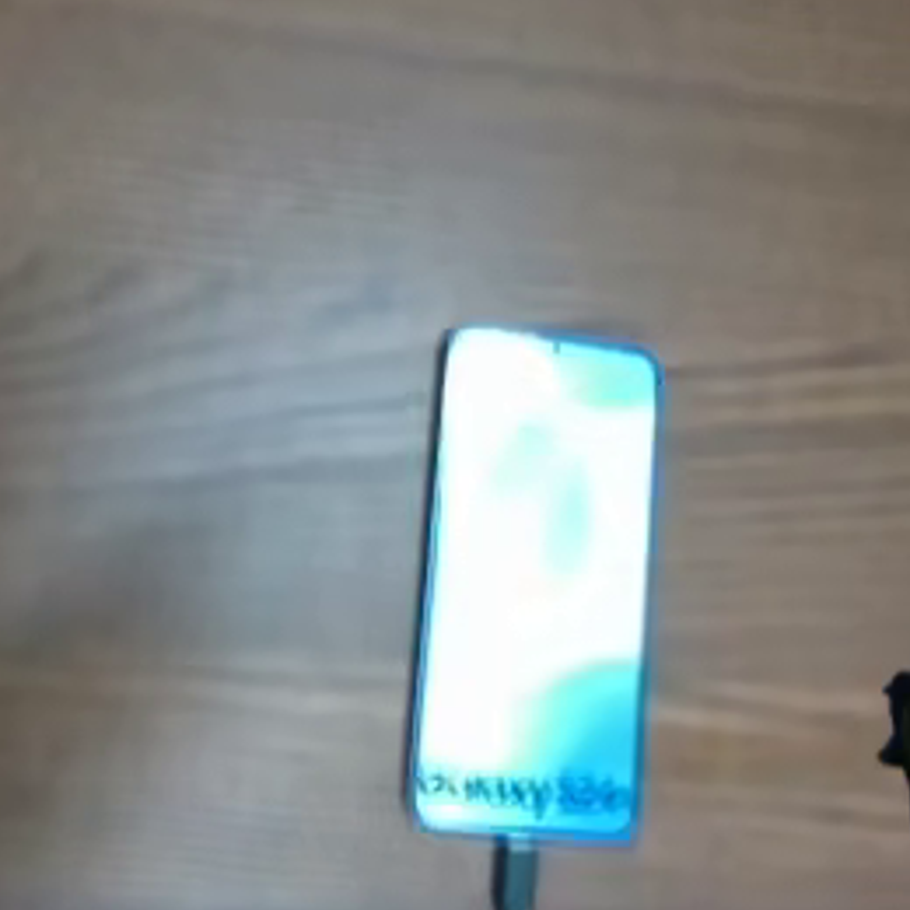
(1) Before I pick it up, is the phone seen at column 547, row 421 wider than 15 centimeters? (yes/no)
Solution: no
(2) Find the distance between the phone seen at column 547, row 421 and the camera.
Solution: 37.4 centimeters or so.
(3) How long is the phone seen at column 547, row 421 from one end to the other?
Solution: 15.9 centimeters, roughly.
